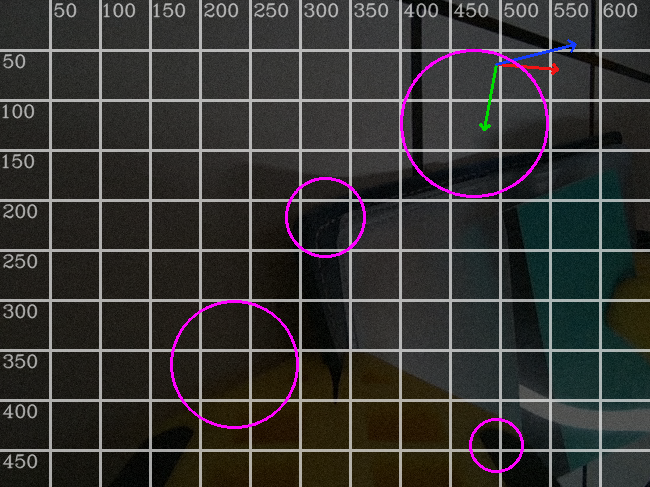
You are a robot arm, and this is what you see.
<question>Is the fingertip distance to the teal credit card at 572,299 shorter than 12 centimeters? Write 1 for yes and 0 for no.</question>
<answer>1</answer>
